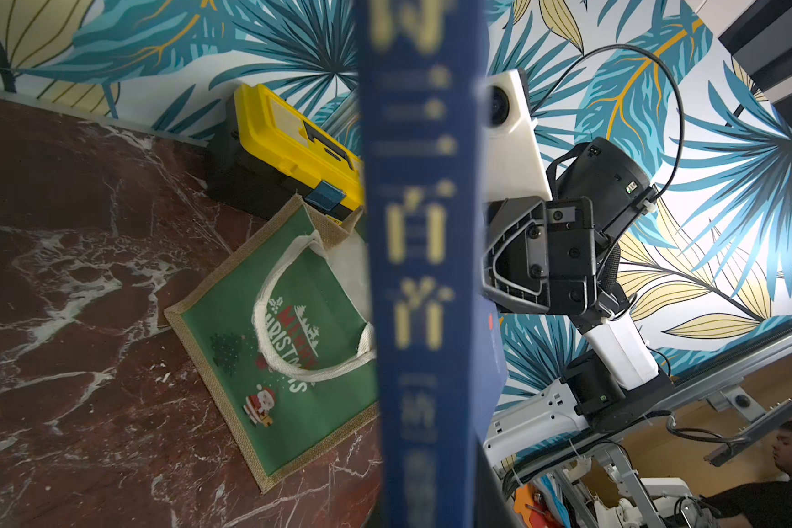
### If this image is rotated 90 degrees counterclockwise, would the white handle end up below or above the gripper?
below

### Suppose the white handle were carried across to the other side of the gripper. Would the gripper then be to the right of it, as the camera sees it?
no

